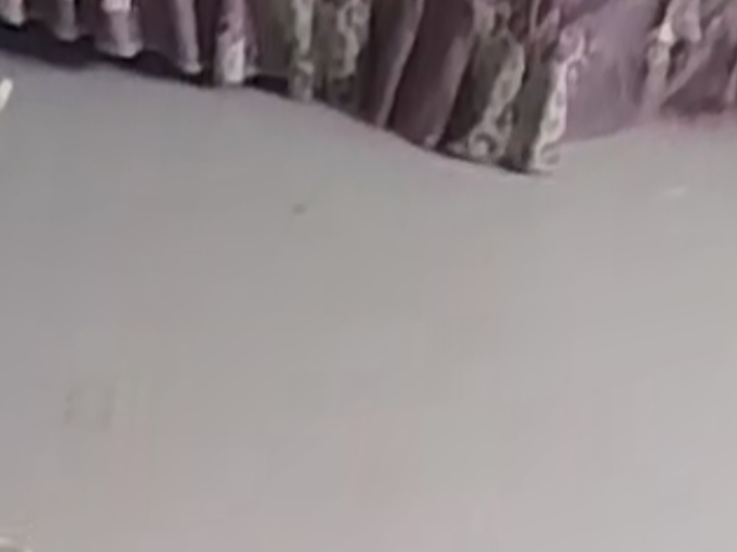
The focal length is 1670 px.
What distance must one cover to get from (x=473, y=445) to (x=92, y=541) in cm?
50.7

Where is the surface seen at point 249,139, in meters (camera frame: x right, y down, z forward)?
(-0.097, -0.113, 1.392)

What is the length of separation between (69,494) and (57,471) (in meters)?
0.036

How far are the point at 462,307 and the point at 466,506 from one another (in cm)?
15.5

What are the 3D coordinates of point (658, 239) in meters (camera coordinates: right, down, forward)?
(0.202, -0.025, 1.153)

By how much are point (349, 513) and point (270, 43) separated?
1.276 feet

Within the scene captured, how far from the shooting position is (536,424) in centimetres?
127.0

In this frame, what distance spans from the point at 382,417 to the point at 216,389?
0.753 ft

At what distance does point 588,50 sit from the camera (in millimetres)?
1190

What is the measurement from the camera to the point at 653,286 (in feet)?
3.764

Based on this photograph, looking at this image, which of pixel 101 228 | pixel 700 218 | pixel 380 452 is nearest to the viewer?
pixel 700 218

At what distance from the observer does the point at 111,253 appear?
1.499m

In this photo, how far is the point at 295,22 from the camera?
4.367 feet

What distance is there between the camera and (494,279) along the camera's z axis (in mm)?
1268

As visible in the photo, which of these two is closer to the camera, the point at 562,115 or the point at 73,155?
the point at 562,115

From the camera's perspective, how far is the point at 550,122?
1207 millimetres

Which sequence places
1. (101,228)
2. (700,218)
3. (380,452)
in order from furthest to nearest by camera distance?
(101,228) → (380,452) → (700,218)

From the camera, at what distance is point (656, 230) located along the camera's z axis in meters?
1.154

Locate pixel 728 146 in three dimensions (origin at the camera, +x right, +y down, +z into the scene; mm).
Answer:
(257, -93, 1177)

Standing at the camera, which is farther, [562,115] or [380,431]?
[380,431]

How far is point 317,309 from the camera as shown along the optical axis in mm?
1443

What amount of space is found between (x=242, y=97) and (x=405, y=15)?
6.59 inches

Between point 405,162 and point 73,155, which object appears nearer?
point 405,162
